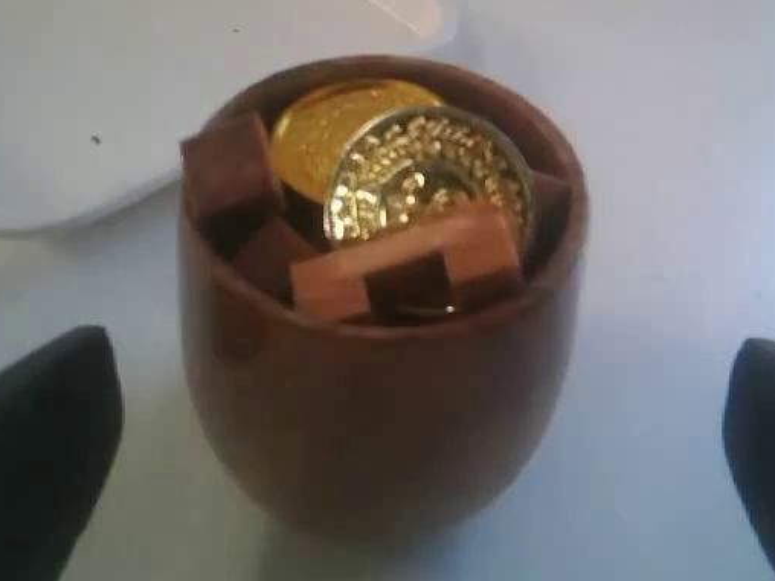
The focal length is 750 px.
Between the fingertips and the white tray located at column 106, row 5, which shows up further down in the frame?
The fingertips
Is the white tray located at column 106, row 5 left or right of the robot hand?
Left
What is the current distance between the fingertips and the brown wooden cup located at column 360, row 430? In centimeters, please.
1.3 centimeters
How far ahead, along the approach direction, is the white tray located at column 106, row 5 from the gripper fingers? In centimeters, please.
19.7 centimeters
